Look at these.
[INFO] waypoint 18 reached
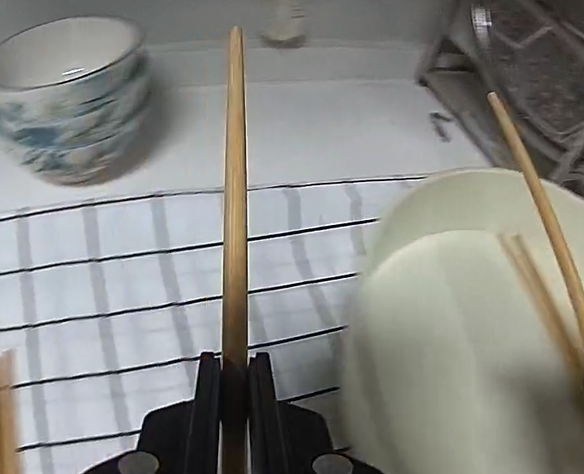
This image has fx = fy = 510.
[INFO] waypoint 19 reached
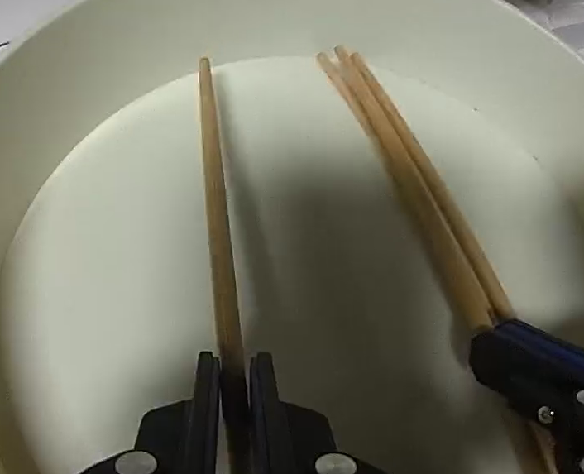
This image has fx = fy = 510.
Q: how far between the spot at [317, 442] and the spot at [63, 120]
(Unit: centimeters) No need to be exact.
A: 15 cm
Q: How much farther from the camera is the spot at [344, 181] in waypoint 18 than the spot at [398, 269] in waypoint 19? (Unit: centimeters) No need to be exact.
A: 19 cm
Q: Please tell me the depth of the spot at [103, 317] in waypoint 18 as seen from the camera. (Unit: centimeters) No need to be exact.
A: 30 cm
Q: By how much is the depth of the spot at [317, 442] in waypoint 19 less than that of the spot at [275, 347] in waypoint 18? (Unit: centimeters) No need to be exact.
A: 23 cm
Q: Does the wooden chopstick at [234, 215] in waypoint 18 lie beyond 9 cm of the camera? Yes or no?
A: Yes
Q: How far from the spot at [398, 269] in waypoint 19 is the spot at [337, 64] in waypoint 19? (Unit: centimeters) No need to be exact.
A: 10 cm
